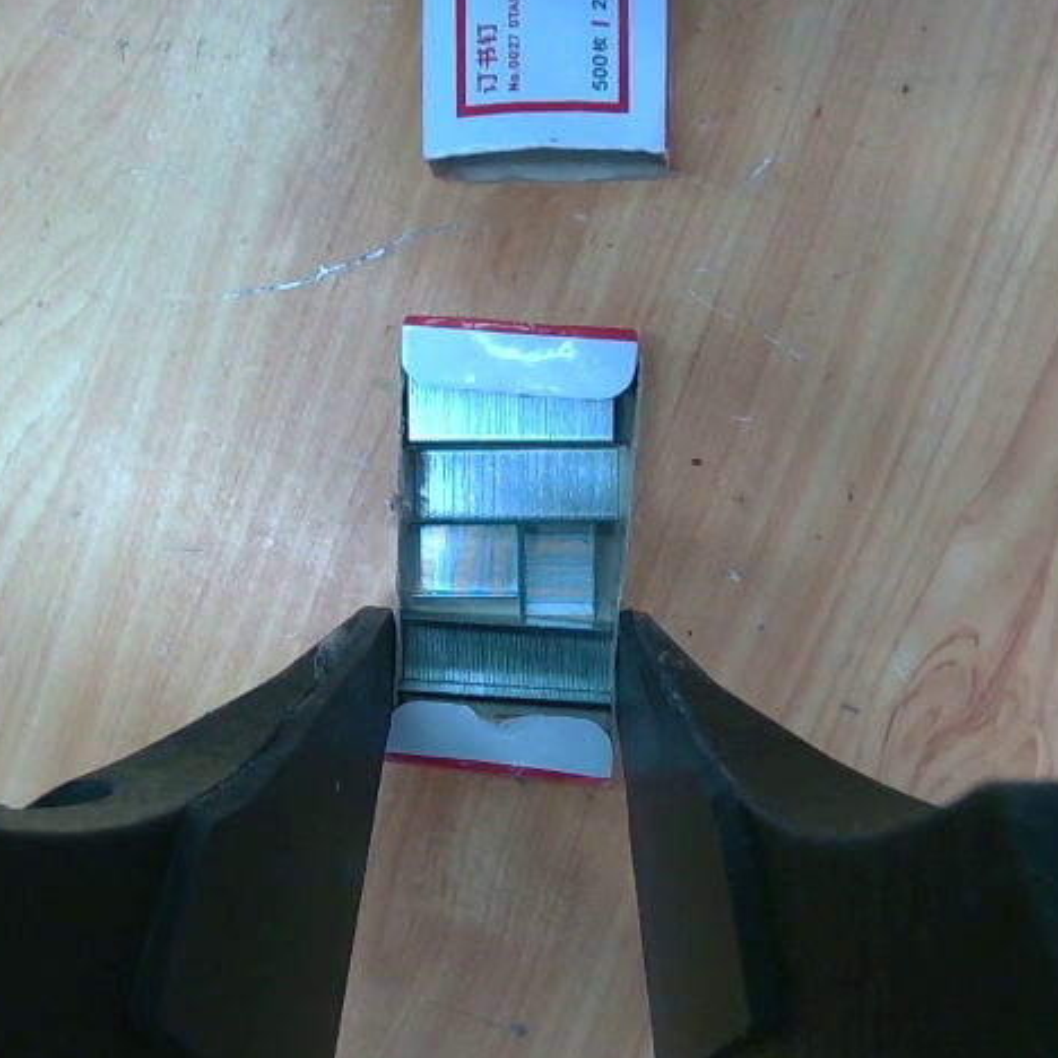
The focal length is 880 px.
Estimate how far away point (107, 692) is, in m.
0.157
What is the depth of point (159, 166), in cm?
15.1
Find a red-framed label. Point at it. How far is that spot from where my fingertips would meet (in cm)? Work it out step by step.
Where the fingertips would meet: at (502, 634), depth ≈ 14.9 cm
Red-framed label: at (543, 48), depth ≈ 13.3 cm
Ahead = object depth − fingertip depth = 13.3 − 14.9 = -1.6 cm
Right of the fingertips ≈ 0.7 cm
Down from the fingertips ≈ -9.1 cm
Total distance = √(ahead² + right² + down²) = √((-1.6)² + 0.7² + (-9.1)²) = 9.3 cm
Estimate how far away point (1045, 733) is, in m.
0.151
